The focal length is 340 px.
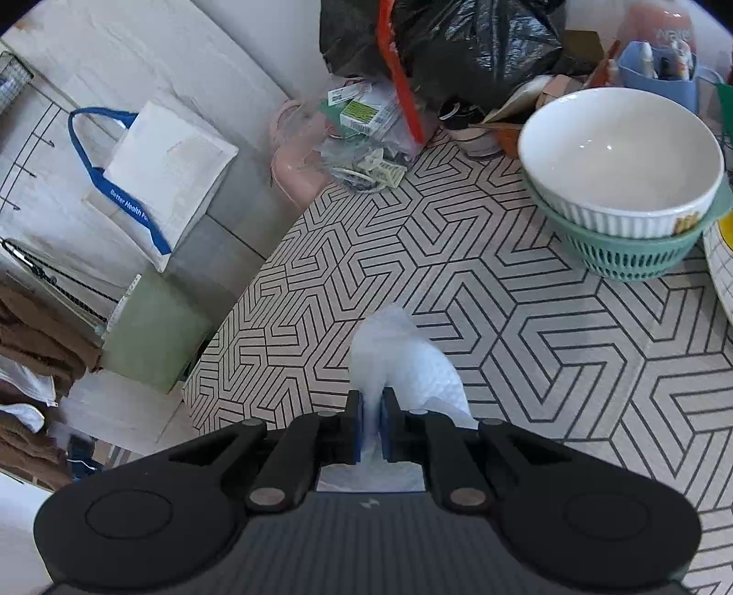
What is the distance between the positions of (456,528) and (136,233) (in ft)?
2.514

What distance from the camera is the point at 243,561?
0.130 feet

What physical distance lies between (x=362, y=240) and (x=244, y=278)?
57.9 cm

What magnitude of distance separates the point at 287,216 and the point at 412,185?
571 millimetres

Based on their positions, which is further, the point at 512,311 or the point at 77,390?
the point at 77,390

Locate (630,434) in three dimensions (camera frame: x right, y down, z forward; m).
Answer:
(0.164, 0.073, 0.158)

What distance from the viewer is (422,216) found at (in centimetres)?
36.3

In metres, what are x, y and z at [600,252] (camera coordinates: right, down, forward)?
(0.142, -0.039, 0.171)

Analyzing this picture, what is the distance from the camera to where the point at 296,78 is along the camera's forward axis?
26.51 inches

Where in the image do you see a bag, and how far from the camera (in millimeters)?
[138, 183], 559 millimeters

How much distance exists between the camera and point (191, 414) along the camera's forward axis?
18.04 inches

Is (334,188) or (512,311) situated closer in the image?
(512,311)

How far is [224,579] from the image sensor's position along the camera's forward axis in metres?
0.035

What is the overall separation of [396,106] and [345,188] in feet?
0.543

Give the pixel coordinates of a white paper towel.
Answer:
(403, 362)

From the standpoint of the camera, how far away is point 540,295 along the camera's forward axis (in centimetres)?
24.1

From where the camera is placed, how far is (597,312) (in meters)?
0.207

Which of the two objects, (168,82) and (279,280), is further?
(168,82)

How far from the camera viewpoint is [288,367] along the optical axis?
0.372 metres
